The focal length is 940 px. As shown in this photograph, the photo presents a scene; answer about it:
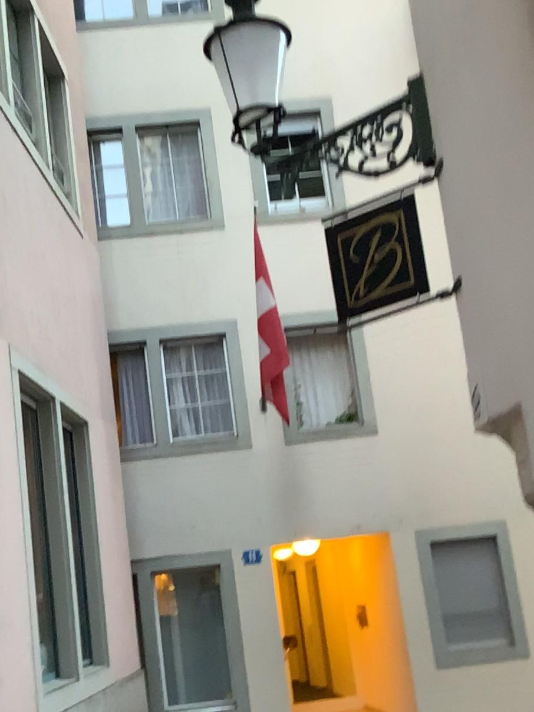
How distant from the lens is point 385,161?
467cm

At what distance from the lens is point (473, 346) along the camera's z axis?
376 centimetres

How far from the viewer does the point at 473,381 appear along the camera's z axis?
12.3 feet

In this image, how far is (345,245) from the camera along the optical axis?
15.6 ft

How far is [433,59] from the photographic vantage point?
4229mm

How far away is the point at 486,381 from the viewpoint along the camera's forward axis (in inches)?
146

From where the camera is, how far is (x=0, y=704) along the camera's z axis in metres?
4.70
